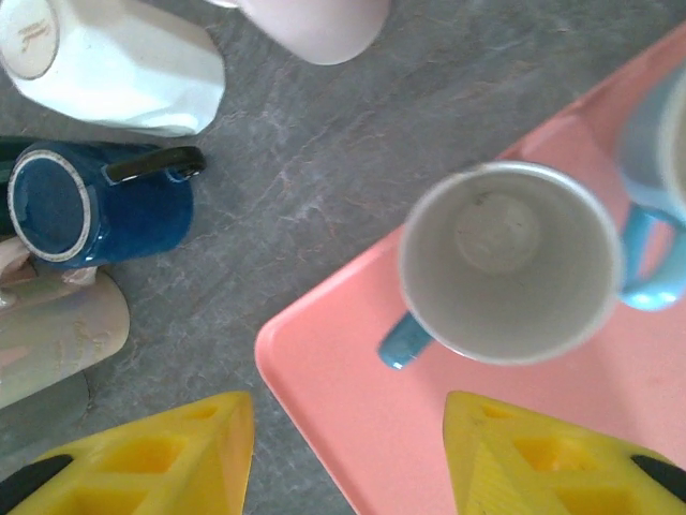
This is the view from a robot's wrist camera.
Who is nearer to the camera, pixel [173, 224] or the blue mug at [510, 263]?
blue mug at [510, 263]
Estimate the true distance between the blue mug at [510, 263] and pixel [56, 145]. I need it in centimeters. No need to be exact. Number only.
29
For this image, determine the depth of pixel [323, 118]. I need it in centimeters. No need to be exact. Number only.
29
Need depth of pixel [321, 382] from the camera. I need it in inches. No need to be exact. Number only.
13
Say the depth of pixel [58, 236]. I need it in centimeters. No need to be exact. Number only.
27
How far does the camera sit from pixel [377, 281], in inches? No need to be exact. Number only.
11
